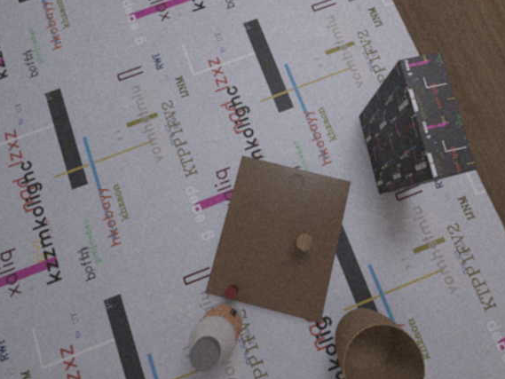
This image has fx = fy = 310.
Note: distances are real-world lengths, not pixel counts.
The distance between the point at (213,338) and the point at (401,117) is 308 mm.
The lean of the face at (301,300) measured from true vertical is 90 degrees.
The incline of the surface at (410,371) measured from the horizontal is 88 degrees.
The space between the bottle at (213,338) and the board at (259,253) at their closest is 6 mm.
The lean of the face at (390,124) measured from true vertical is 0 degrees.
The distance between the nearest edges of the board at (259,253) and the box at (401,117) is 37 mm.
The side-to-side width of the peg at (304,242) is 21 mm.
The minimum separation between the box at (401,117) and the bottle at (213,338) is 256 mm.
